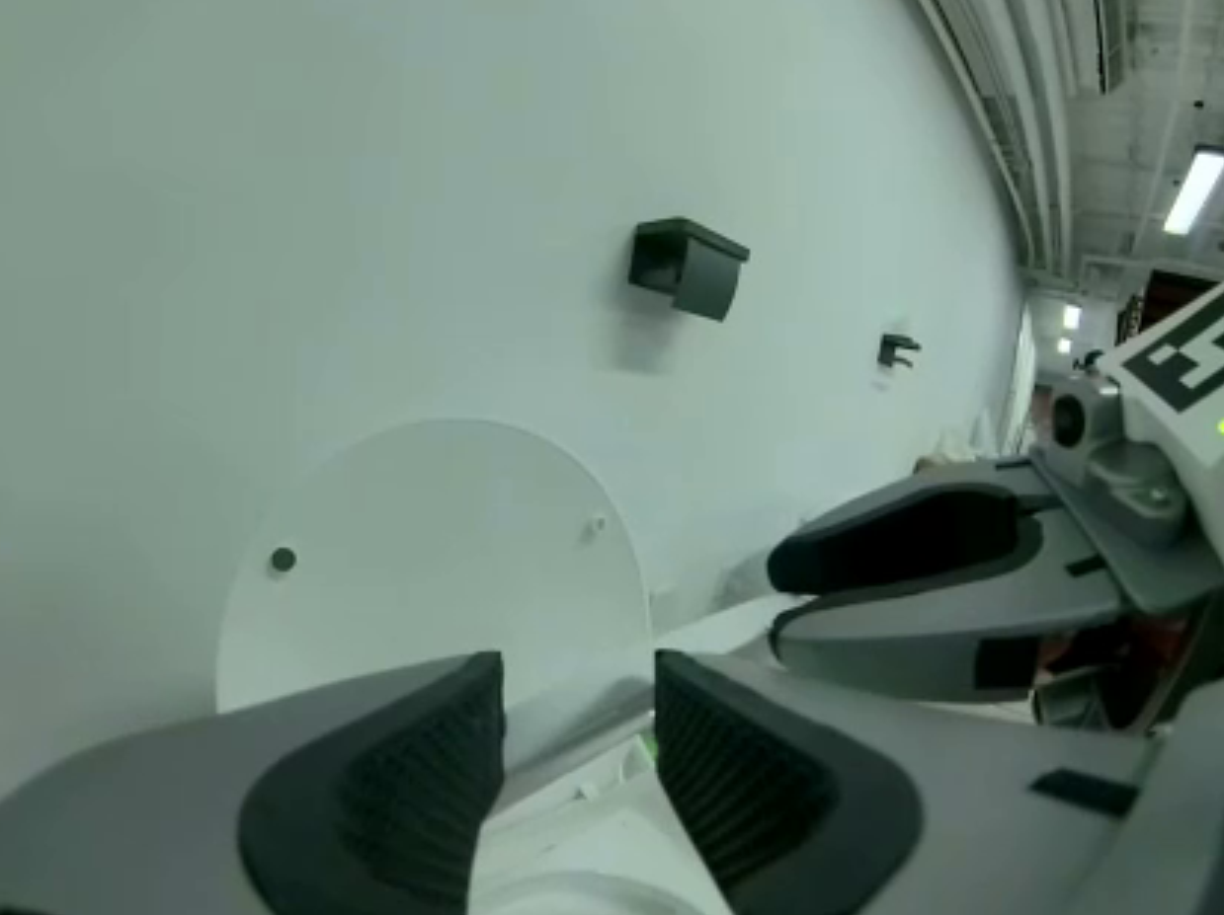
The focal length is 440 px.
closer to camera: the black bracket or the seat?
Of the two, the black bracket and the seat, the one nearest the camera is the seat.

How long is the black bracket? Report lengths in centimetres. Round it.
Measured end to end, the black bracket is approximately 18 centimeters.

